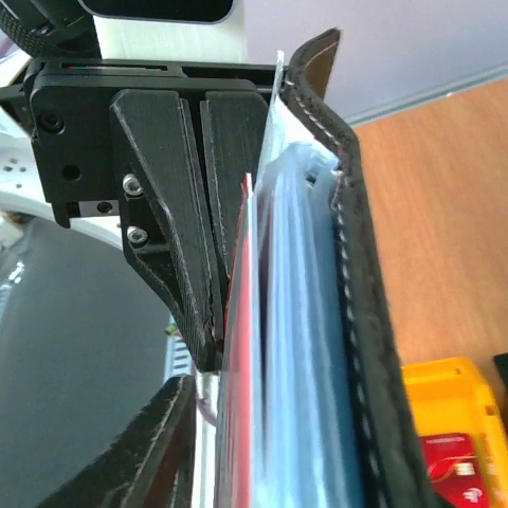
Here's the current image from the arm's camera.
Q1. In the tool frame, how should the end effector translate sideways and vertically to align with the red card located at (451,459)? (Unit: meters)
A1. right by 0.168 meters; down by 0.227 meters

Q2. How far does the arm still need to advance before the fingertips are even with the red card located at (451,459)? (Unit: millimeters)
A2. around 158 millimeters

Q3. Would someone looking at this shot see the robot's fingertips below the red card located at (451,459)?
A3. no

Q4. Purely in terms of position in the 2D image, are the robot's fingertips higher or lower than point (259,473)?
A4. higher

